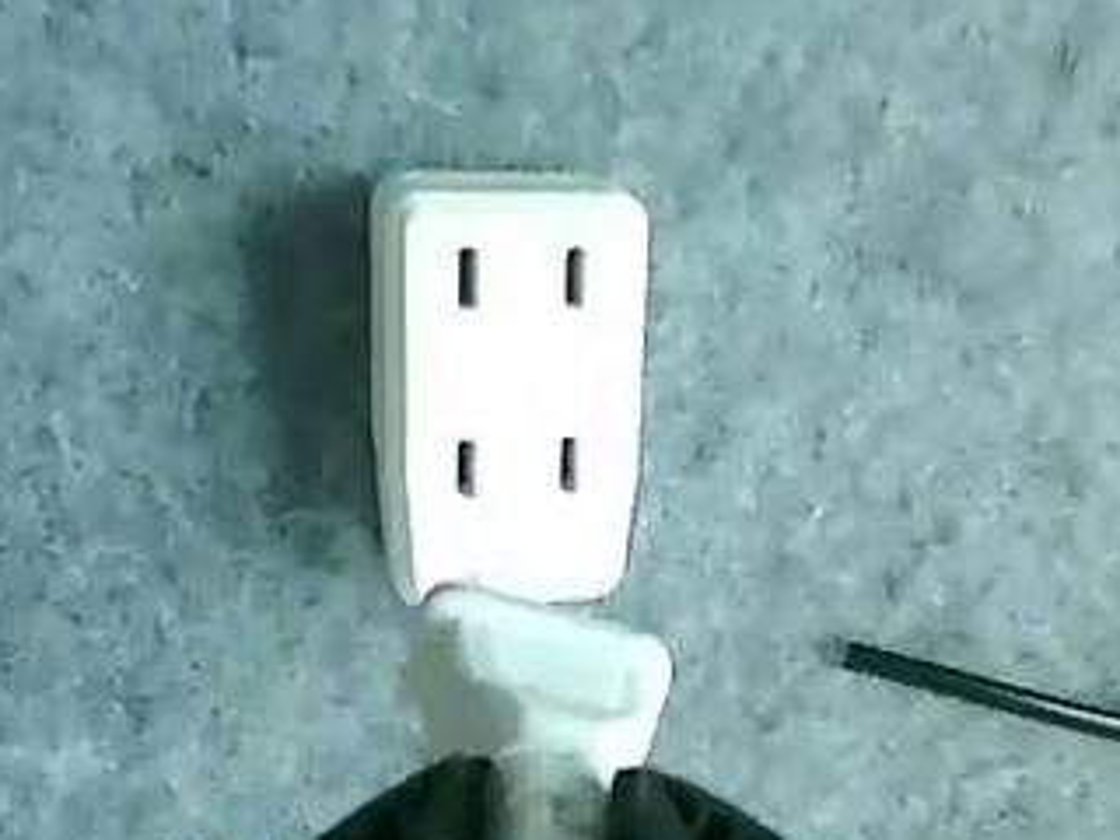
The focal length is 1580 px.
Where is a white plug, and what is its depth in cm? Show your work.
Position in the image: (509, 274)
Opposite edges: (376, 386), (642, 386)
Size in the image = 642 - 376 = 266 px
Actual size ≈ 3.0 cm
Depth = focal length * actual size / size in the image = 1580 * 3.0 / 266 = 17.8 cm
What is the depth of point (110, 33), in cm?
17.6
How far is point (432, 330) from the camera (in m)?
0.173
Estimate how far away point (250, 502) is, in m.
0.192
